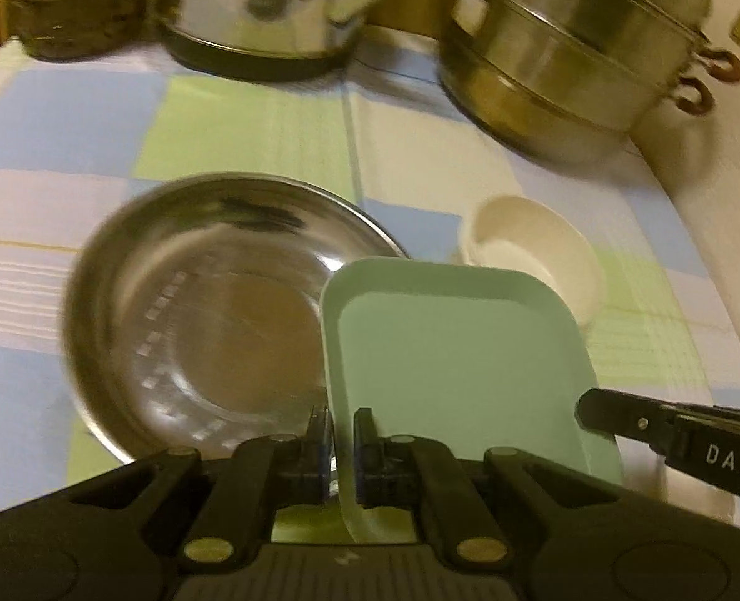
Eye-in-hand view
### camera to point [81, 360] distance pls
Reply in plain English.
The depth is 19.6 cm.

### Does point [19, 19] lie farther from the camera than point [53, 327]?
yes

### whats closer to the camera point [519, 323] or point [157, 249]
Reply in plain English.
That would be point [519, 323].

### In this picture, how far from the camera is point [514, 218]? Reply in plain English.
Around 35.0 cm.

### What depth would a depth sensor at the camera report for point [492, 230]? Reply in plain English.
Point [492, 230] sits about 35.5 cm away.

